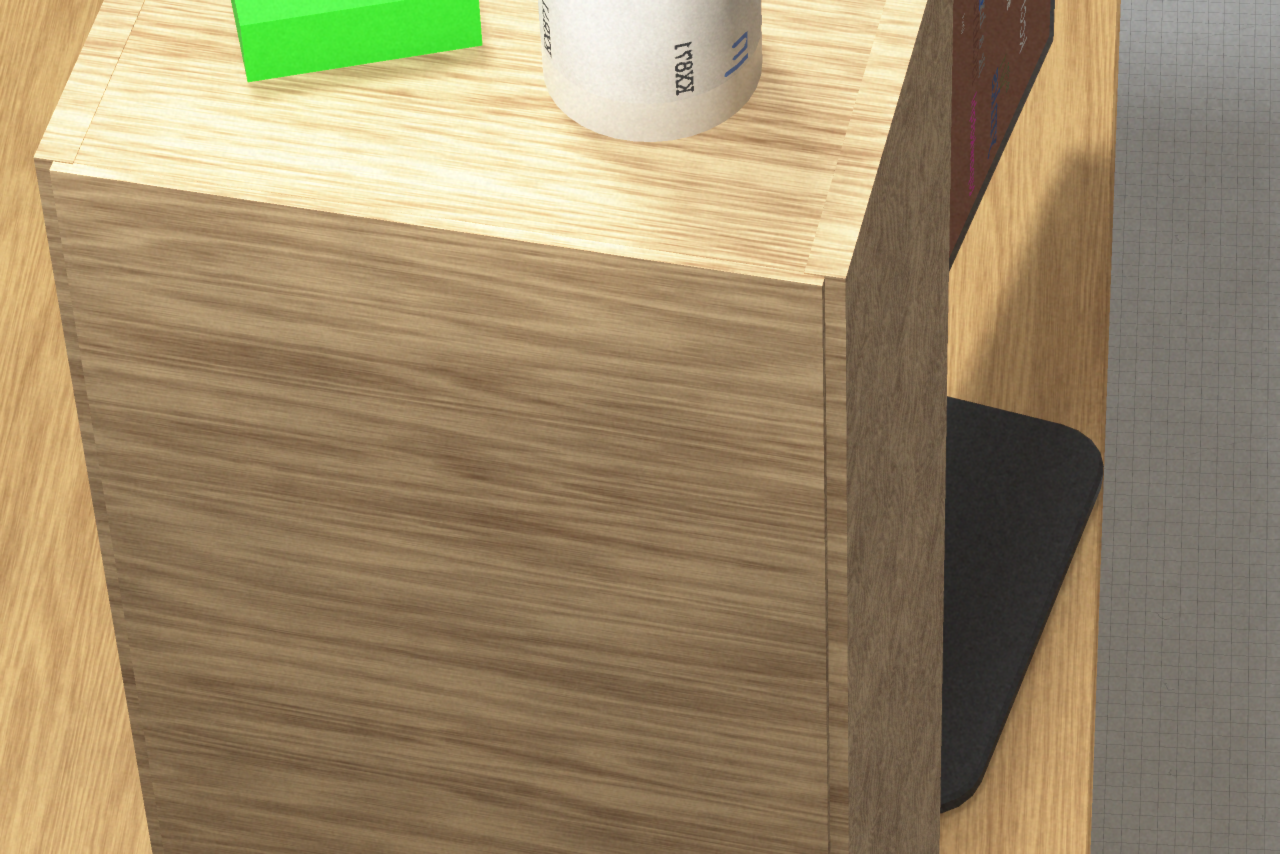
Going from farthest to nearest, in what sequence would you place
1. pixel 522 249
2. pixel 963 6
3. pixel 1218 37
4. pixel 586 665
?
pixel 1218 37, pixel 963 6, pixel 586 665, pixel 522 249

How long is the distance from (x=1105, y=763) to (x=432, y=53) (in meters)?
1.675

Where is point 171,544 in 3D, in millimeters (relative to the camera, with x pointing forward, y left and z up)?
(1547, 141, -35)

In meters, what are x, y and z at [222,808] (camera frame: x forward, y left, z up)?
(1.641, 0.134, -0.122)

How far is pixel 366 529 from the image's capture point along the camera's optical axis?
1519 mm

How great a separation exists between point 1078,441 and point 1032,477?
29 millimetres

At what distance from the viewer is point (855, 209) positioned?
1.413 m

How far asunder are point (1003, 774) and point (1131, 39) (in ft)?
4.783

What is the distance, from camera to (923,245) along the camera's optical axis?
154.1cm

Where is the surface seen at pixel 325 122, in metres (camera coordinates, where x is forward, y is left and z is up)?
(1.444, 0.089, 0.086)

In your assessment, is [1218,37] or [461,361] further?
[1218,37]

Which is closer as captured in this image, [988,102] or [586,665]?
[586,665]

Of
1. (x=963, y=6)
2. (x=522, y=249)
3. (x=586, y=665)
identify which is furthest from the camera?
(x=963, y=6)

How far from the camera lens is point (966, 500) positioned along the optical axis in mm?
2192

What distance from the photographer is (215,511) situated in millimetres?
1530

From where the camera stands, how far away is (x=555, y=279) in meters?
1.418

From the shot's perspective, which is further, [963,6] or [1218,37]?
[1218,37]

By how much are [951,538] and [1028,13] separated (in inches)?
9.19

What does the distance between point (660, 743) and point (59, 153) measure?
272mm

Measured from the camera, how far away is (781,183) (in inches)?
55.97

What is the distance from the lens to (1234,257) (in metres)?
3.351

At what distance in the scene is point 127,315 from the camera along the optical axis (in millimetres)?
1473

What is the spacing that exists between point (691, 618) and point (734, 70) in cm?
17.8
